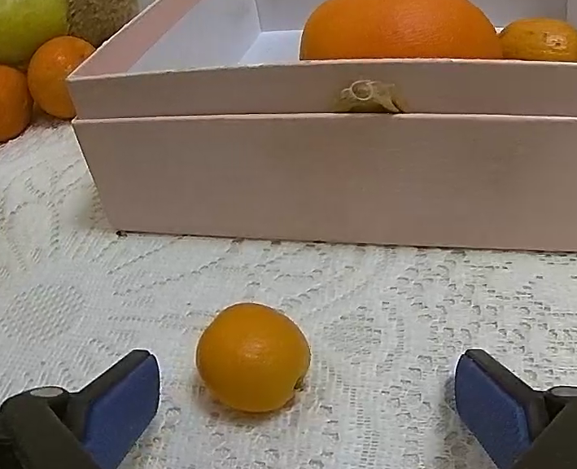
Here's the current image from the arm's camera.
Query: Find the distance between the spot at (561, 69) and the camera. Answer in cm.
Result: approximately 15.0 centimetres
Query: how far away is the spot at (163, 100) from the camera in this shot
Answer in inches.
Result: approximately 7.5 inches
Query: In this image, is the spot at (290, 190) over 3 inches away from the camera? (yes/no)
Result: yes
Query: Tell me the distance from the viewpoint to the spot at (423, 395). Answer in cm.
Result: approximately 15.7 centimetres
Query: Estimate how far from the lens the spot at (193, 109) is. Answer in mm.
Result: approximately 189 millimetres
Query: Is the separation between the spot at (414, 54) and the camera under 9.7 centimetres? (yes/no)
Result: no
